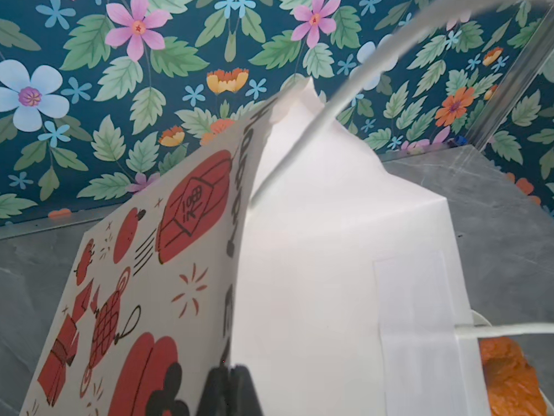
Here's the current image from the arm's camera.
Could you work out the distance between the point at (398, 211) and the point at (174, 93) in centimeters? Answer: They're about 33.6 cm apart.
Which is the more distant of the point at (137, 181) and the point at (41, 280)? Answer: The point at (137, 181) is further away.
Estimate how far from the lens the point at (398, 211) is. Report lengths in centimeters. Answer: 27.6 cm, roughly.
